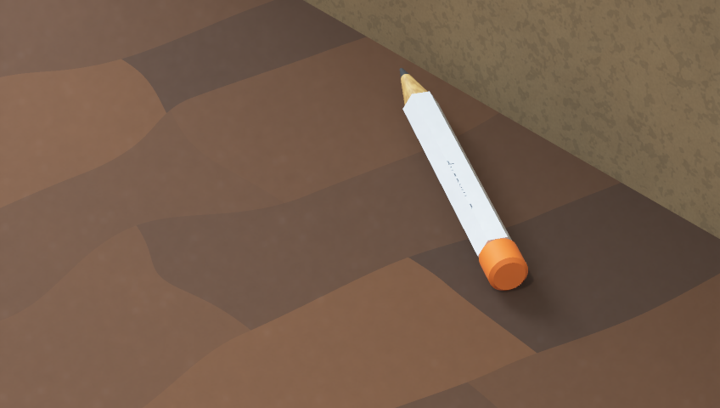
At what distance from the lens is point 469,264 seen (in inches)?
20.26

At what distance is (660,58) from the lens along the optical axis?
511mm

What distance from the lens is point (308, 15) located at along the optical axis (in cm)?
61.8

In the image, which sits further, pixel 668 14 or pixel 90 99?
pixel 90 99

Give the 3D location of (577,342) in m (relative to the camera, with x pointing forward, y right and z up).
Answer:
(0.489, 0.054, -0.035)

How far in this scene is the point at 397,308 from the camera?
1.642 ft

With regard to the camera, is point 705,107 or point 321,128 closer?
point 705,107

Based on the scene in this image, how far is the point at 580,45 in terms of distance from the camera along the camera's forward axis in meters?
0.53

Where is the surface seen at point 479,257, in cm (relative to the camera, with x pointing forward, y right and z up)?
(50.7, 3.1, -1.4)

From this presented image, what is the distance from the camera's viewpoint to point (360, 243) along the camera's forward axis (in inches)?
20.57

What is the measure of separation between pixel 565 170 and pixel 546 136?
0.052 feet

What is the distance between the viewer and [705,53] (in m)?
0.50

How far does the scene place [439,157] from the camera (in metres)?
0.54

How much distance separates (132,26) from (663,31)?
185 millimetres

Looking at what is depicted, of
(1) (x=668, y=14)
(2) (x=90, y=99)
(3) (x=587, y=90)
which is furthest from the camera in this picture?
(2) (x=90, y=99)

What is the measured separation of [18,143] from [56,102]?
0.89 inches

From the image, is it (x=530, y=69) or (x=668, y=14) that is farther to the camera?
(x=530, y=69)

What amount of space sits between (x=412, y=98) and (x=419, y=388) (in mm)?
114

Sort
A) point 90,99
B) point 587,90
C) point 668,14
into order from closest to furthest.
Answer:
1. point 668,14
2. point 587,90
3. point 90,99

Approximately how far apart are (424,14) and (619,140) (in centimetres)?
7.8

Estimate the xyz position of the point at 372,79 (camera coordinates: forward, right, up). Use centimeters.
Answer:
(58.8, 0.4, 3.7)

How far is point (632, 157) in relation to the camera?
1.758 ft
